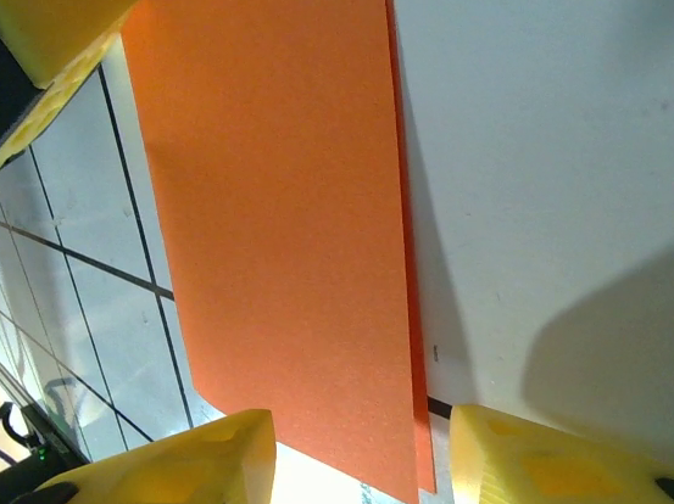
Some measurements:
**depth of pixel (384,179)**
9.3 cm

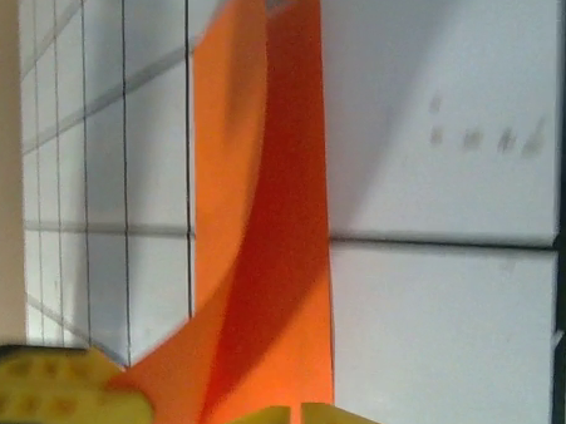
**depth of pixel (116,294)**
37.7 cm

